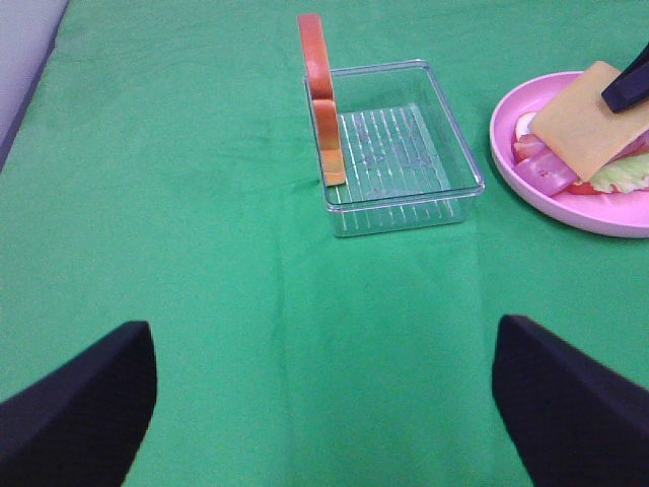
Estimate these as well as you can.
[INFO] distance, fingertips to the plate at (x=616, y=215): 0.411 m
